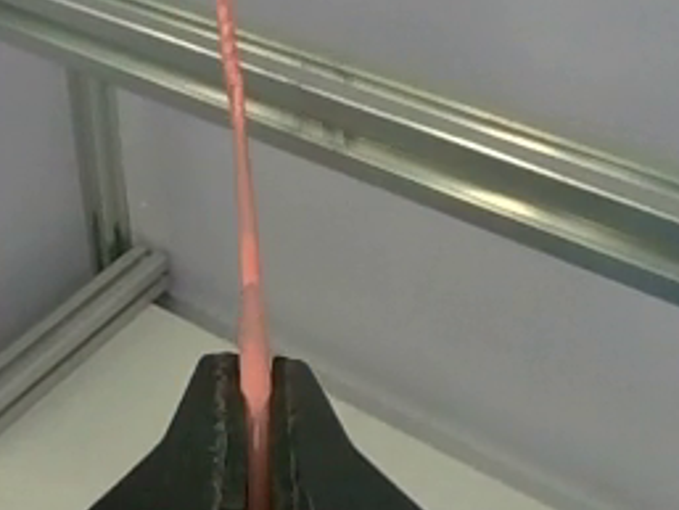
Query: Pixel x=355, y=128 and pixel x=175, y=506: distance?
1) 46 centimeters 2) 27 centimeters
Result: 2)
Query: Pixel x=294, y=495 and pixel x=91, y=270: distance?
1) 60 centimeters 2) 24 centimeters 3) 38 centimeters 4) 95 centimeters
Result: 4)
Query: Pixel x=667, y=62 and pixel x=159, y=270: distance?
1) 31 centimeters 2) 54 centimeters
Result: 2)
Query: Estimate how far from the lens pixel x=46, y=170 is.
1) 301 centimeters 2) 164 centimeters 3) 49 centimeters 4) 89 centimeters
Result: 4)
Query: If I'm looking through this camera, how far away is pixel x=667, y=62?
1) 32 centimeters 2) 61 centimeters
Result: 2)
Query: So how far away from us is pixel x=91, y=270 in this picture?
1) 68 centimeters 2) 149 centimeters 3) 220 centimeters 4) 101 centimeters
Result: 4)
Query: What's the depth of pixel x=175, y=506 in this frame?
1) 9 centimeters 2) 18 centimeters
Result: 1)
